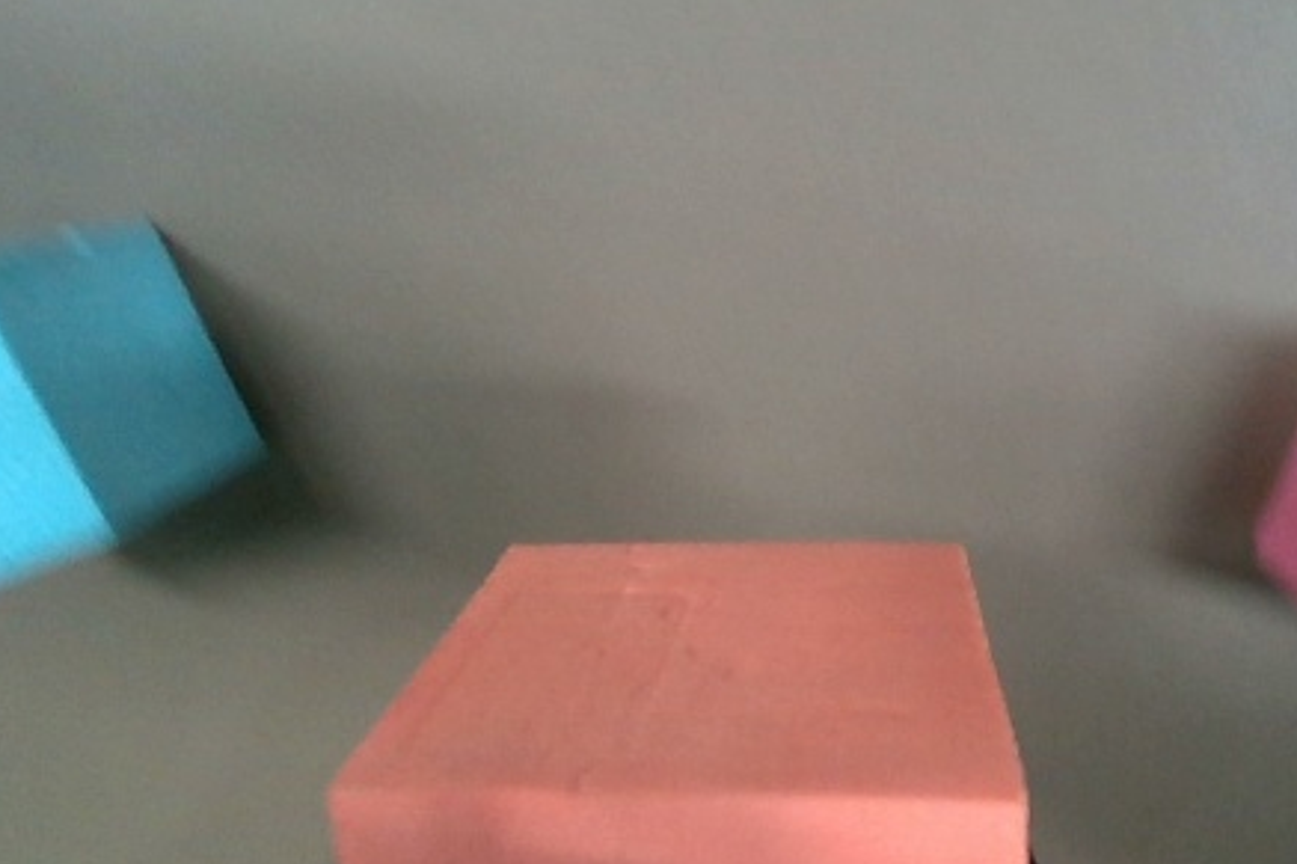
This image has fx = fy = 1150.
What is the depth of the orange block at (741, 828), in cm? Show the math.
Actual size ≈ 6.3 cm
Opposite edges: (333, 828), (1025, 828)
Size in pixels = 1025 − 333 = 692 px
Depth = focal length × actual size ÷ size in pixels = 1150 × 6.3 ÷ 692 = 10.5 cm
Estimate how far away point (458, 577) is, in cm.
28.9
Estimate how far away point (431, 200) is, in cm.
26.4
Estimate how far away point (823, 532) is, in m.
0.283
